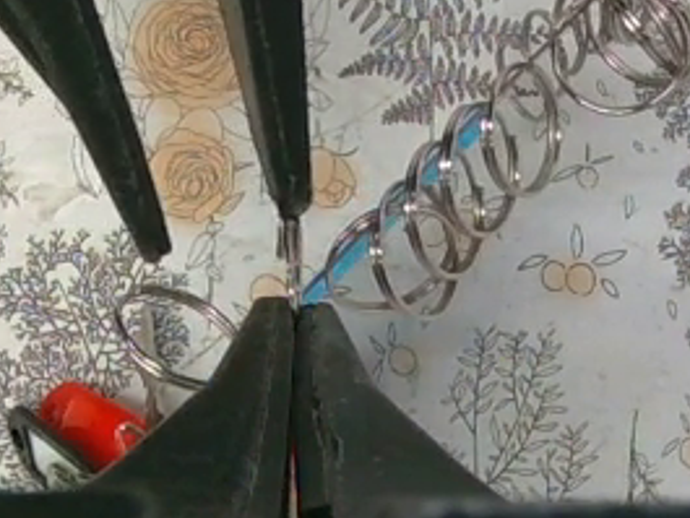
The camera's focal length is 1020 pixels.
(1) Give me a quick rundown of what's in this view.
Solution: Dark gripper jaws come in from the top and bottom over a surface printed with flowers, ferns and other plants. A chain of linked metal rings or coils runs up to the top right, with a thin strip through part of it. Another metal ring and a small glossy object sit at the lower left.
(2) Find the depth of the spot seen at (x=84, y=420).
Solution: about 269 mm
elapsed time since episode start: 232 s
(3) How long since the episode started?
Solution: It's been 232 seconds since the episode started.
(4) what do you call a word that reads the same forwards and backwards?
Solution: A palindrome
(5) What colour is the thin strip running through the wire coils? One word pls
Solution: Blue
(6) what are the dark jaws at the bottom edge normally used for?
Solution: Gripping and holding objects
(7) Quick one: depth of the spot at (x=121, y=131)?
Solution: about 136 mm
